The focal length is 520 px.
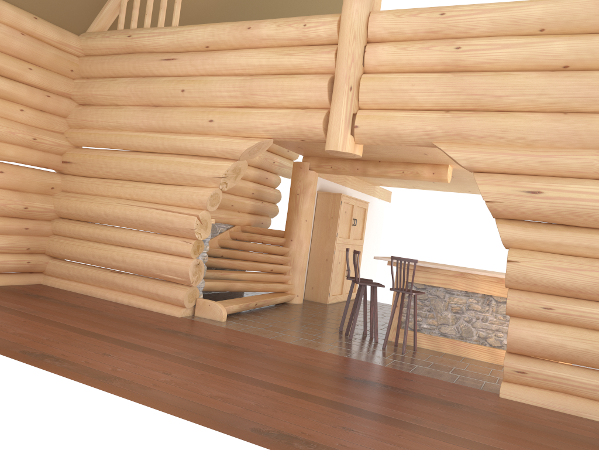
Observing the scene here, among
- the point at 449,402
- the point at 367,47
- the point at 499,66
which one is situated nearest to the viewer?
the point at 449,402

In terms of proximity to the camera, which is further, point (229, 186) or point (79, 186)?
point (79, 186)

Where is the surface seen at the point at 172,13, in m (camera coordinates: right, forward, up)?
(-2.47, 10.06, 4.09)

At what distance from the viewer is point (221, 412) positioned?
13.6 feet

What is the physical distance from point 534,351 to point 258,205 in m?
7.12

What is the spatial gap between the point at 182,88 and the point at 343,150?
293 centimetres

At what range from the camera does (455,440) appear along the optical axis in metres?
4.20

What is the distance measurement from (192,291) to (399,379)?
3.51 metres

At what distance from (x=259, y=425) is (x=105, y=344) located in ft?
8.23

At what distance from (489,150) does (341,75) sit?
2100mm

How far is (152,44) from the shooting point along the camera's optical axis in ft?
27.6

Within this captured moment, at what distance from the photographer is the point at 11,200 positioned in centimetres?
831

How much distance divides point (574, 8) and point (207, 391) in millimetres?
5529

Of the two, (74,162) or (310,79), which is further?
(74,162)

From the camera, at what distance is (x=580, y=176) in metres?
5.63

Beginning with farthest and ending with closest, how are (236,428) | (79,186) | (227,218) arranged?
1. (227,218)
2. (79,186)
3. (236,428)

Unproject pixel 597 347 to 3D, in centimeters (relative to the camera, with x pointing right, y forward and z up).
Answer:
(306, 532, -125)

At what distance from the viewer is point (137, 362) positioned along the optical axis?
519 cm

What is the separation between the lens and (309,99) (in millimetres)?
7070

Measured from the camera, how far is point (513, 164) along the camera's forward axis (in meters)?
5.87

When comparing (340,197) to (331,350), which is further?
(340,197)

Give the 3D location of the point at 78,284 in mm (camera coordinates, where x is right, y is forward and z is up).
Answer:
(-3713, 8721, -998)

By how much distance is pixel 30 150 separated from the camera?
8.64 m
